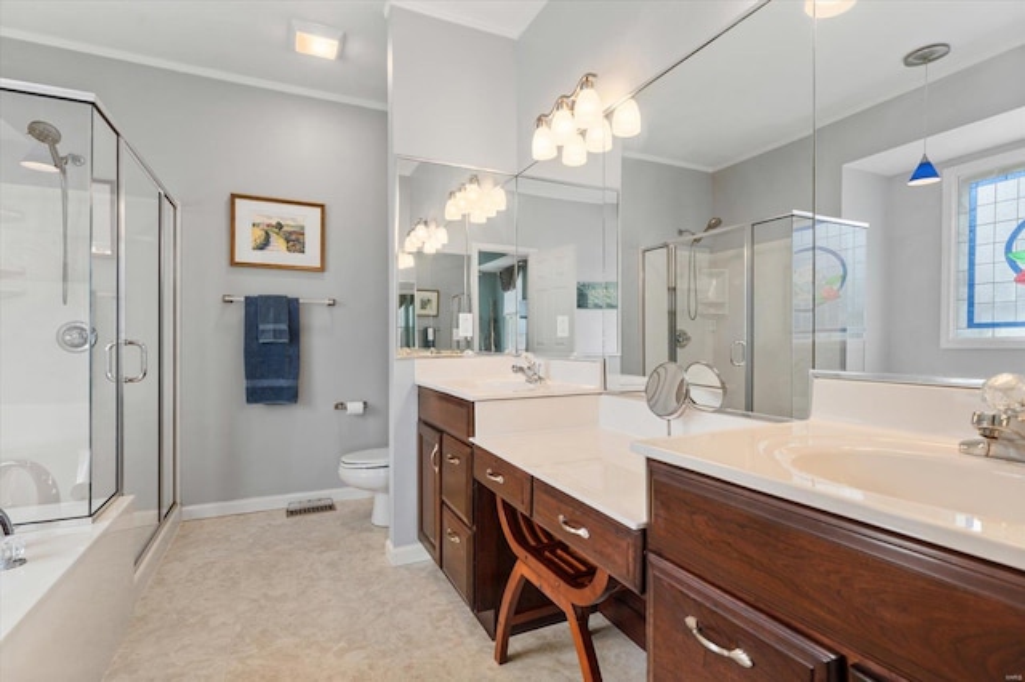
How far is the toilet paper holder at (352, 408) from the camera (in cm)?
324.4
